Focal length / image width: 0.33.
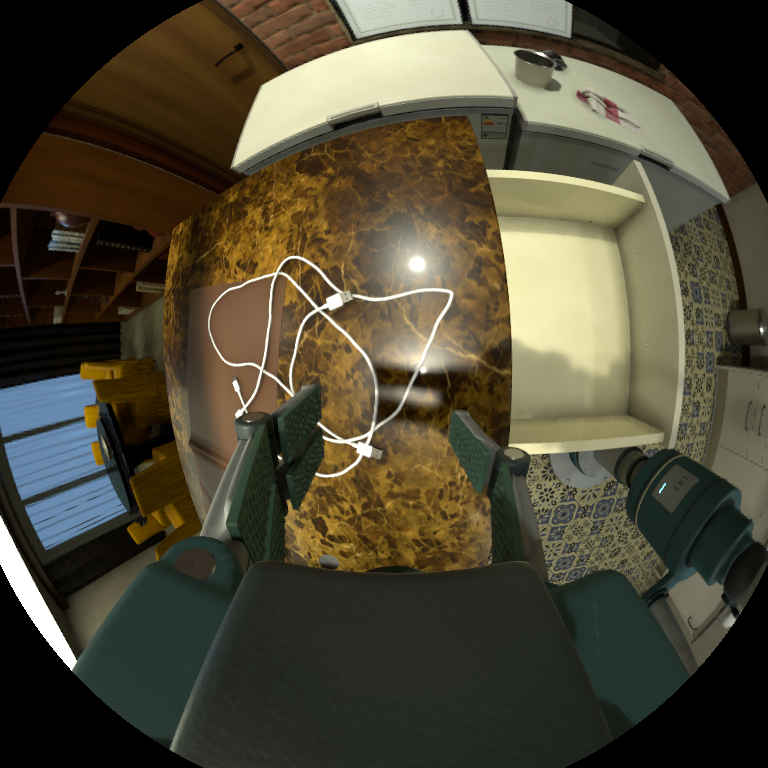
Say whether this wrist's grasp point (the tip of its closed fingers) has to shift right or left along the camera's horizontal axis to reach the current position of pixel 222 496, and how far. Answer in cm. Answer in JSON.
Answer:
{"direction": "left", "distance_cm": 5.4}

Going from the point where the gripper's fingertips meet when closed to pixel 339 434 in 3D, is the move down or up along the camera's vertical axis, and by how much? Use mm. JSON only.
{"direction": "down", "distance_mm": 28}

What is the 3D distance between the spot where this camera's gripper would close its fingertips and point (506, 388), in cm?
15.6

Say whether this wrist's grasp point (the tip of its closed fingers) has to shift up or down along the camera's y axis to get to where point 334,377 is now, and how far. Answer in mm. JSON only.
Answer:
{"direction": "up", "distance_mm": 44}

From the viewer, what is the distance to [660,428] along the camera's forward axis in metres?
0.23

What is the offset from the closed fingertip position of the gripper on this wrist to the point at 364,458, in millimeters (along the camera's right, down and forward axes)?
(-26, 58, 138)

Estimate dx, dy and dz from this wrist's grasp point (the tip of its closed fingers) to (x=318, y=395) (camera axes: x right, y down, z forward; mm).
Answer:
(-48, -28, 6)

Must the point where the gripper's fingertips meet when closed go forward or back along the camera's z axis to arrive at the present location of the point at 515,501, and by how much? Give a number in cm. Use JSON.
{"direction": "back", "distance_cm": 8.9}

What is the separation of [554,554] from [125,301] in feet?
14.70

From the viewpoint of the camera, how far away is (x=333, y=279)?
0.957 feet

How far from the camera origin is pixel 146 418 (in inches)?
62.69

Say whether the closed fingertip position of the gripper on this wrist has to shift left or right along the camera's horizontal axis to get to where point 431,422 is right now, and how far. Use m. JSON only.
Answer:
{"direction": "right", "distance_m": 0.052}

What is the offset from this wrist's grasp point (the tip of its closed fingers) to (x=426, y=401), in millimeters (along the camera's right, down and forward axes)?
(46, -16, 108)

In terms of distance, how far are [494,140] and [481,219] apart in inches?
24.69

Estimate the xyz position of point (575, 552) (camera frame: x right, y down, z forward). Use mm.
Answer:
(1248, 1098, 1073)

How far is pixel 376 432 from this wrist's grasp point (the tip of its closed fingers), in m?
0.13

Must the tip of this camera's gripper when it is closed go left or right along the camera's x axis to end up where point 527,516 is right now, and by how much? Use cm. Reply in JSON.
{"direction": "right", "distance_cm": 5.5}

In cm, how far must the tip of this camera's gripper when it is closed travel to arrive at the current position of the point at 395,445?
13.1

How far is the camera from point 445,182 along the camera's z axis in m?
0.24

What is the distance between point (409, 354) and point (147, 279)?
8.056 feet
